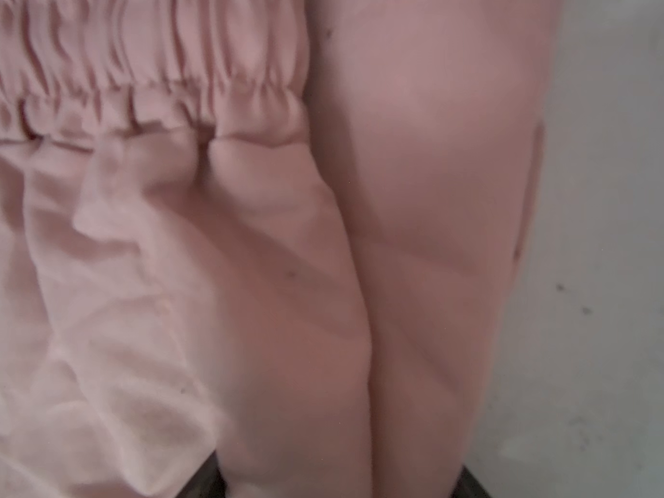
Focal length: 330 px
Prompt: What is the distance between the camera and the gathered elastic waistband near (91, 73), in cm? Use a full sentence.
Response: Seen from the camera, the gathered elastic waistband near (91, 73) lies at a depth of 8 cm.

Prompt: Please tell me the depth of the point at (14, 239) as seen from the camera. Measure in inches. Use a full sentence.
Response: Measured from the camera, the point at (14, 239) is 4 in away.

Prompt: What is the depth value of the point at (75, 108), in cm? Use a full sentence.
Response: The point at (75, 108) sits 9 cm from the camera.

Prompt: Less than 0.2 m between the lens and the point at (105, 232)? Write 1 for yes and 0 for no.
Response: 1

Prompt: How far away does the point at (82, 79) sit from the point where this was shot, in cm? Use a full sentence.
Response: The camera sees the point at (82, 79) at a depth of 8 cm.

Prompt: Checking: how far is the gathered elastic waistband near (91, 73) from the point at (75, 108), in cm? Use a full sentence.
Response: The straight-line distance between the gathered elastic waistband near (91, 73) and the point at (75, 108) is 1 cm.

